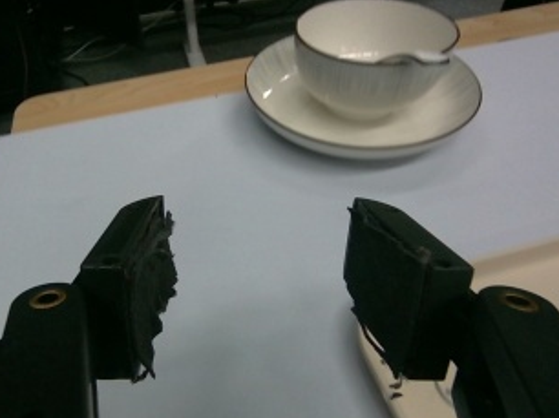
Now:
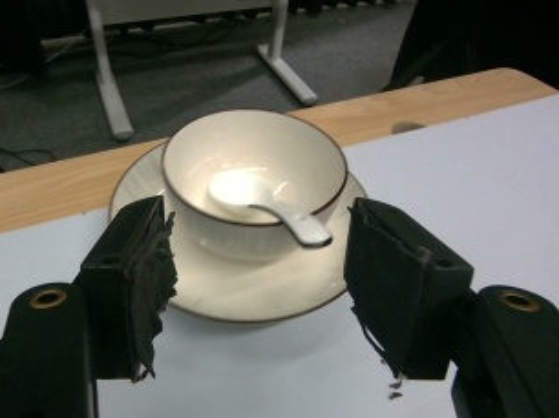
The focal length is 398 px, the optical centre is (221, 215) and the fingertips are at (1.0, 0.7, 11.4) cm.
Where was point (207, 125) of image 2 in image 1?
[328, 13]
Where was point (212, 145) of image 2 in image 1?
[333, 29]
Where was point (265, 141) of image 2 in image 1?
[380, 24]
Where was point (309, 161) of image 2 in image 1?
[421, 36]
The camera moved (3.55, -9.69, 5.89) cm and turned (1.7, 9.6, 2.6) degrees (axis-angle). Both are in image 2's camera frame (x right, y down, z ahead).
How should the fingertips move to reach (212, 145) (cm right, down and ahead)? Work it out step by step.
In image 1: (333, 29)
Lens distortion: small
Corrected for the turn = (333, 29) rotated by (-1.7, -9.6, -2.6) degrees = (255, 45)
Disparity in y = 45 - 145 = -100 px
Pixels from centre = 45 - 215 = -170 px
Depth = (focal length * move down - pixels from centre * move ahead) / disparity = (398 * (-9.69) - (-170) * 5.89) / (-100) = (-3856.62 - (-1001.3)) / (-100) = -2855.32 / (-100) = 28.6 cm
Right of the camera = (x - centre x) * depth / focal length = (212 - 221) * 28.6 / 398 = -0.6 cm
Down from the camera = (y - centre y) * depth / focal length = (145 - 215) * 28.6 / 398 = -5.0 cm
From the fingertips = (right, down, depth) - fingertips = (-0.6, -5.0, 28.6) - (1.0, 0.7, 11.4) = (-1.6, -5.7, 17.2) cm
Between the fingers? no
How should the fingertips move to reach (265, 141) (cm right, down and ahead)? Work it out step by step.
In image 1: (380, 24)
Lens distortion: small
Corrected for the turn = (380, 24) rotated by (-1.7, -9.6, -2.6) degrees = (297, 42)
Disparity in y = 42 - 141 = -99 px
Pixels from centre = 42 - 215 = -173 px
Depth = (focal length * move down - pixels from centre * move ahead) / disparity = (398 * (-9.69) - (-173) * 5.89) / (-99) = (-3856.62 - (-1018.97)) / (-99) = -2837.65 / (-99) = 28.7 cm
Right of the camera = (x - centre x) * depth / focal length = (265 - 221) * 28.7 / 398 = 3.2 cm
Down from the camera = (y - centre y) * depth / focal length = (141 - 215) * 28.7 / 398 = -5.3 cm
From the fingertips = (right, down, depth) - fingertips = (3.2, -5.3, 28.7) - (1.0, 0.7, 11.4) = (2.2, -6.0, 17.3) cm
Between the fingers? no
